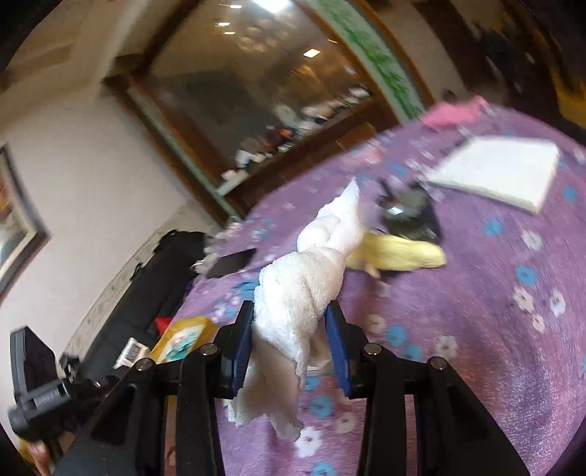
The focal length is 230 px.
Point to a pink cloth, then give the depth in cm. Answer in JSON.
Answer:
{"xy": [454, 112], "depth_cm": 34.2}

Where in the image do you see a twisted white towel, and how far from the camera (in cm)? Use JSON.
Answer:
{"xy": [304, 293], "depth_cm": 10.8}

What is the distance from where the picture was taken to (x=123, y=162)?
1360 mm

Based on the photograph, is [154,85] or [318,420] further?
[154,85]

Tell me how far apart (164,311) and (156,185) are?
3.505 feet

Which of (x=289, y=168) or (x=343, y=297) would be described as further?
(x=289, y=168)

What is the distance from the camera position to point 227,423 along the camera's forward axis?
0.600 feet

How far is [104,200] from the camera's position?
1.20m

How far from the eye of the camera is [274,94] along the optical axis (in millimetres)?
1164

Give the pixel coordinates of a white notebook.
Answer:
(502, 172)

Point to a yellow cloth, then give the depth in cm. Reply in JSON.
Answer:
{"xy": [399, 253], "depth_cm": 18.3}

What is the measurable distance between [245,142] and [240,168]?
0.21 meters

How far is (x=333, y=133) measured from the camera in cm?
105.7

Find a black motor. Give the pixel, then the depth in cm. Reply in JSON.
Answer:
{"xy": [410, 212], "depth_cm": 18.7}

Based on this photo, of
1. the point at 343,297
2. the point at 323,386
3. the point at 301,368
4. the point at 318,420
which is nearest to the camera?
the point at 301,368

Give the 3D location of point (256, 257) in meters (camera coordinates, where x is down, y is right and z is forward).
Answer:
(0.020, -0.071, 0.478)

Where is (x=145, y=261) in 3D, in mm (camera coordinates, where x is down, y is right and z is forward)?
(94, -1031, 1369)

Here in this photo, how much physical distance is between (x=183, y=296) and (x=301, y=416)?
4.260ft

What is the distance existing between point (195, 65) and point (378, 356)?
1.86 meters

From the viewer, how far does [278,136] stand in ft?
4.01

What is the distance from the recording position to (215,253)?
1284 mm

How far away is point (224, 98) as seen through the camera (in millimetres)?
1261
